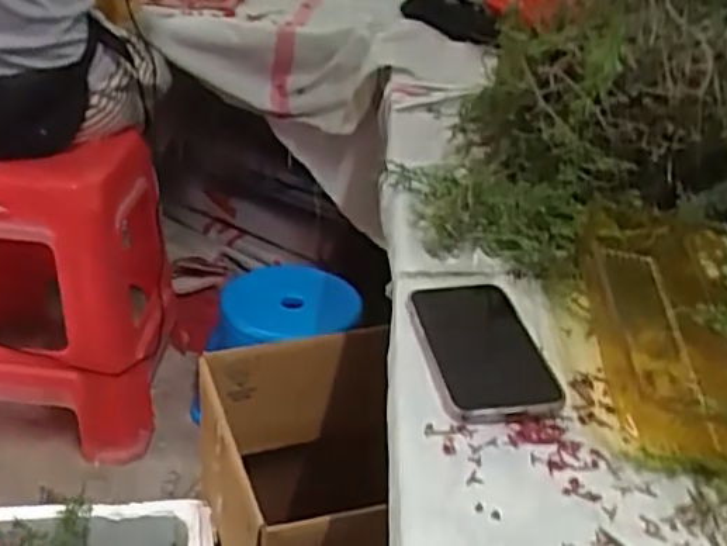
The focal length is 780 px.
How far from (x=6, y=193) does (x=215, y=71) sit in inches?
15.74

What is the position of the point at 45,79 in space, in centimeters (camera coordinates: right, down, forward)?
(-44.4, -27.0, 107.0)

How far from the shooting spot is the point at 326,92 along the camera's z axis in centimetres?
138.0

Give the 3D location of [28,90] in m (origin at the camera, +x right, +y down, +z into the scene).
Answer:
(-0.472, -0.257, 1.080)

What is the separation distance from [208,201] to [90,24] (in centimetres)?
70.0

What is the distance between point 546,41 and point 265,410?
1.560ft

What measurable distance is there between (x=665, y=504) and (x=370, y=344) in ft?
1.45

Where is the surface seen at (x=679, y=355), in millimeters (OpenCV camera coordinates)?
(240, 63, 613)

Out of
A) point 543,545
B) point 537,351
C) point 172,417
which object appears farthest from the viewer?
point 172,417

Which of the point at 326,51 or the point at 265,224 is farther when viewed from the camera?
the point at 265,224

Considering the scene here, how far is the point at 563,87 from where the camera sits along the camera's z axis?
2.402 ft

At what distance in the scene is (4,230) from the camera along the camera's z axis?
1089 mm

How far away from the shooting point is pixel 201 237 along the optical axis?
5.803 feet

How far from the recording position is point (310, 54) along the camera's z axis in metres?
1.37

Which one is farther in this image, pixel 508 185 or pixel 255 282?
pixel 255 282

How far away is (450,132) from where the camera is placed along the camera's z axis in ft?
3.01

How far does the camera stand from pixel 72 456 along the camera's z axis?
4.265 ft

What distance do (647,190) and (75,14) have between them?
2.540 feet

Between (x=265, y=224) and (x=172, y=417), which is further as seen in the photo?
(x=265, y=224)

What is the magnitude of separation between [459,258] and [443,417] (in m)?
0.23

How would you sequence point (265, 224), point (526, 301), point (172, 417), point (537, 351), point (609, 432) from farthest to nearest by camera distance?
1. point (265, 224)
2. point (172, 417)
3. point (526, 301)
4. point (537, 351)
5. point (609, 432)

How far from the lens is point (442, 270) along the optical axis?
0.70 m

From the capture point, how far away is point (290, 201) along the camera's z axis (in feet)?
5.89
